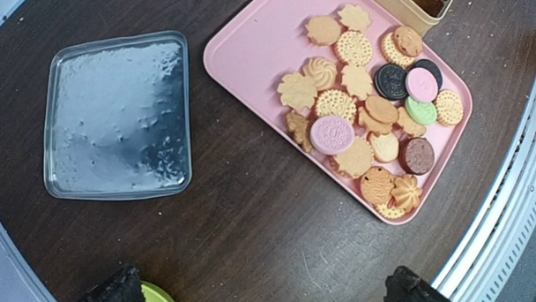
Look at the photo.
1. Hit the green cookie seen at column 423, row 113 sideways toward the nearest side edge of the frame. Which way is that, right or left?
right
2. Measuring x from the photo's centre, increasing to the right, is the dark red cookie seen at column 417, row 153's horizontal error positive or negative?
positive
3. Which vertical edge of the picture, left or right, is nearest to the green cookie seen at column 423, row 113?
right
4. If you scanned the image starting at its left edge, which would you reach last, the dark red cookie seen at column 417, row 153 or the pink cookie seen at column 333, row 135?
the dark red cookie
